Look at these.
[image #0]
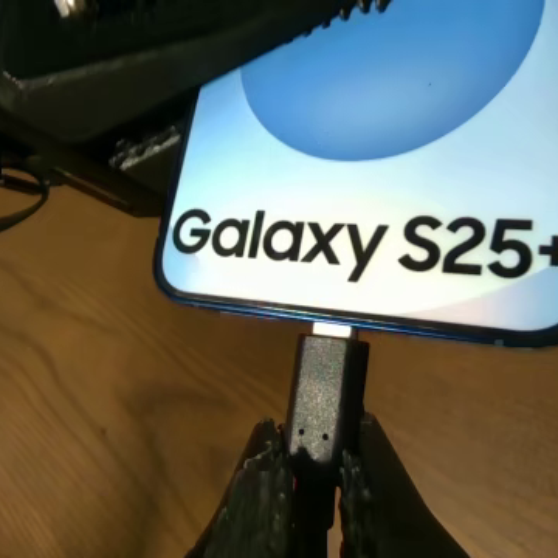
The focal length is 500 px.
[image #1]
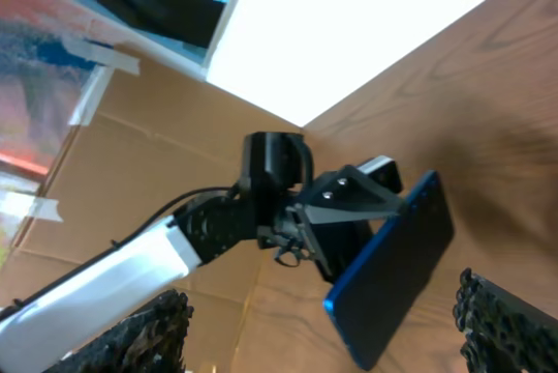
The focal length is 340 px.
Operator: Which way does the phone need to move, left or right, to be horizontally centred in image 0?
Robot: Left.
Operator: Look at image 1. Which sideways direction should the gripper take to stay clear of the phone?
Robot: Left.
